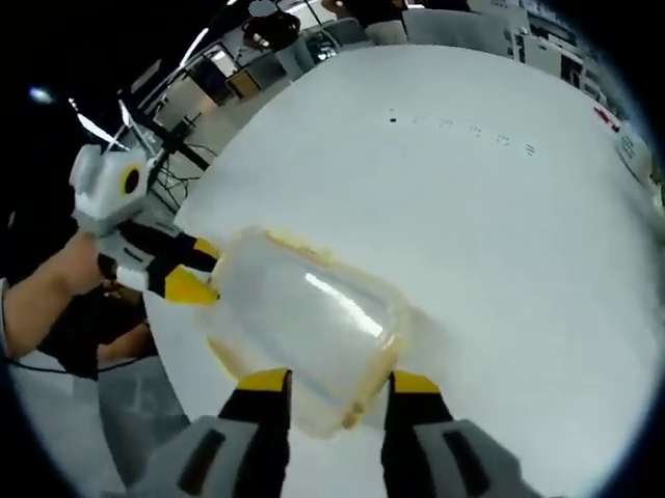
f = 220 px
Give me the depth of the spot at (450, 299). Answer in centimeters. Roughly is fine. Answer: 17 centimeters.
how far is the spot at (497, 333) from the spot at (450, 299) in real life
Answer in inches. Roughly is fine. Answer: 2 inches.
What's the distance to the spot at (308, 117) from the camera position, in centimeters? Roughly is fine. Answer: 38 centimeters.
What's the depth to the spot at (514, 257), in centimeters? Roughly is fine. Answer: 15 centimeters.
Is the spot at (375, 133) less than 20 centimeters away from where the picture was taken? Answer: No.
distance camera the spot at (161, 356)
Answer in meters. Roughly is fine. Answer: 0.32 meters.
